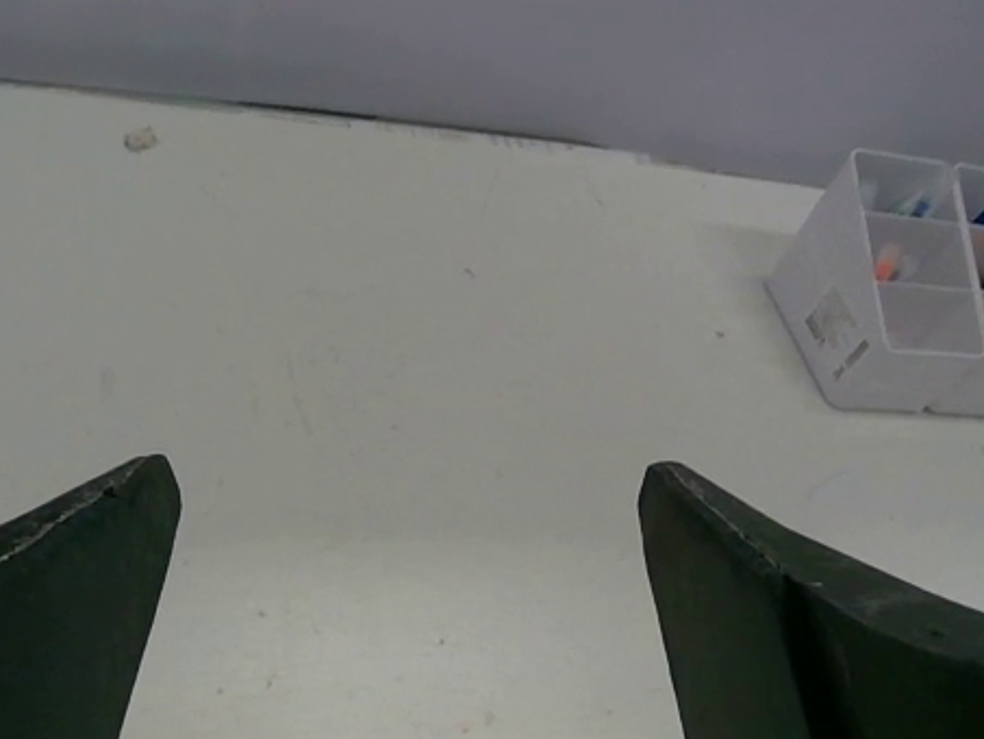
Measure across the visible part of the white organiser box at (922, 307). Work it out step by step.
Real size ≈ 19.6 cm
Endpoints: (916, 412), (931, 162)
Size in pixels = sqrt((931 - 916)^2 + (412 - 162)^2) = 250 px
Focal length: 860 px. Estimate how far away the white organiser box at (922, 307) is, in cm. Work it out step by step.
Depth = focal length * real size / size in pixels = 860 * 19.6 / 250 = 67.4 cm
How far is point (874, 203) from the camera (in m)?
0.673
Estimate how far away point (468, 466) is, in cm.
52.7
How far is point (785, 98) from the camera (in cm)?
82.9
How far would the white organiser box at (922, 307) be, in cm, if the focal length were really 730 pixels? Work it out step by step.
Depth = focal length * real size / size in pixels = 730 * 19.6 / 250 = 57.2 cm
